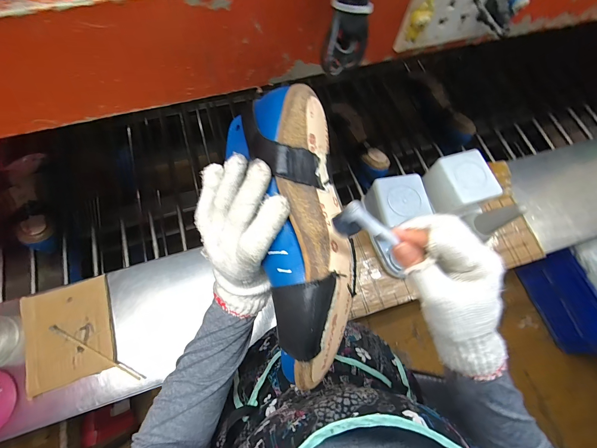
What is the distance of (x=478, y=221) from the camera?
0.57 m

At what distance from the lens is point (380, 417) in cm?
18.1

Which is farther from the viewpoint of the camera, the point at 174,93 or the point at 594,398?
the point at 594,398

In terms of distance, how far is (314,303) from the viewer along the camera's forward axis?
20.2cm

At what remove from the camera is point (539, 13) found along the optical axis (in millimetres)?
317

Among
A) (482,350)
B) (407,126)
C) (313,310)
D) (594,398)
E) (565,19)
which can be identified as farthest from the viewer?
(594,398)

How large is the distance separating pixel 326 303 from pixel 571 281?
4.998 ft

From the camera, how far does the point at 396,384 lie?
0.38m

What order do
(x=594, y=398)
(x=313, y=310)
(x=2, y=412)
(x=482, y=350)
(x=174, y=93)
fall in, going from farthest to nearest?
(x=594, y=398)
(x=2, y=412)
(x=174, y=93)
(x=482, y=350)
(x=313, y=310)

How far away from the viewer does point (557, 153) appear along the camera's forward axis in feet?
2.67

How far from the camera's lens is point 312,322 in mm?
201

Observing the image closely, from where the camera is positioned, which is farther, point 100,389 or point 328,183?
point 100,389

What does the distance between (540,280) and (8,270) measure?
1953 millimetres

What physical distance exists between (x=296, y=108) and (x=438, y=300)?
194mm

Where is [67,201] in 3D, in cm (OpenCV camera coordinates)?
(-59.1, -5.9, 71.9)

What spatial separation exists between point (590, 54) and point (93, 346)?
1.53 m

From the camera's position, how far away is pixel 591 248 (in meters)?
1.10

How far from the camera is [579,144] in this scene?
2.702 feet

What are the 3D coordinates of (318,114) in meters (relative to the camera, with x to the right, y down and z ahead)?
(0.017, -0.096, 0.247)

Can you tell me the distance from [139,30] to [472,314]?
0.34 meters

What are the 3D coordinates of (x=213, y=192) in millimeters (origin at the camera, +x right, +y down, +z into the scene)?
(-78, -29, 259)

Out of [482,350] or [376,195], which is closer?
[482,350]

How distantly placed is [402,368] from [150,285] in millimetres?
495
